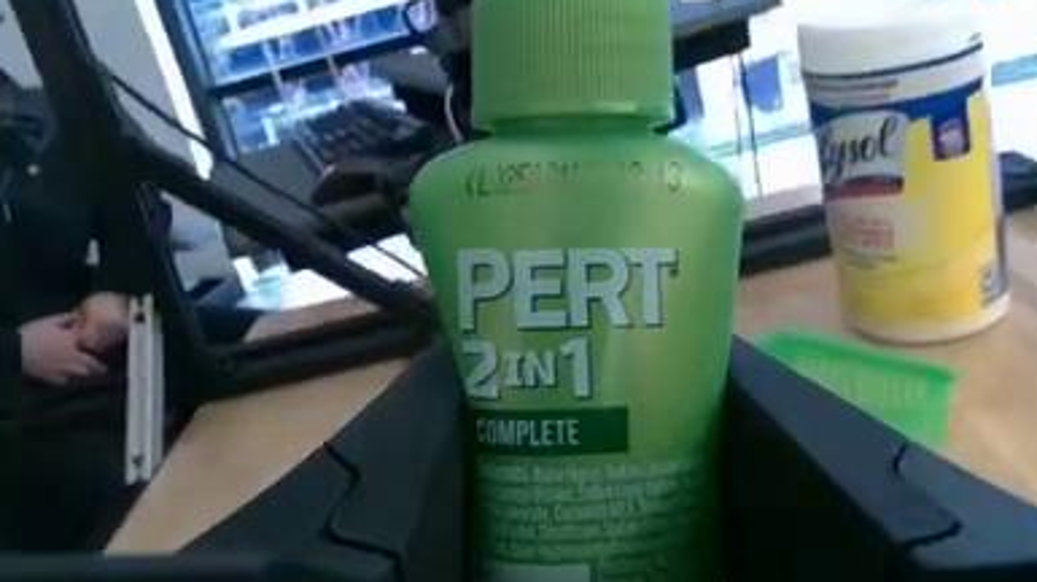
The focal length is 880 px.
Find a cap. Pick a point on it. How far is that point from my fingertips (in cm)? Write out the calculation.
Where the fingertips would meet: at (599, 368), depth ≈ 10.9 cm
Cap: at (569, 25), depth ≈ 9.1 cm
Ahead = object depth − fingertip depth = 9.1 − 10.9 = -1.8 cm
Right of the fingertips ≈ -0.5 cm
Down from the fingertips ≈ -3.8 cm
Straight-line distance = √(ahead² + right² + down²) = √((-1.8)² + (-0.5)² + (-3.8)²) = 4.2 cm
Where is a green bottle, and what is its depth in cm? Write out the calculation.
Pixel: (577, 214)
Edge pixels: (448, 334), (728, 334)
Apparent size = 728 − 448 = 280 px
Actual size ≈ 2.9 cm
Distance from the camera = focal length × actual size ÷ apparent size = 880 × 2.9 ÷ 280 = 9.1 cm
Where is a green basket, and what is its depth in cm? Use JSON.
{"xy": [892, 386], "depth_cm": 44.8}
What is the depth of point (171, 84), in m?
3.39
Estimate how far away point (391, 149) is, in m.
1.12
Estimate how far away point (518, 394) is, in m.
0.09
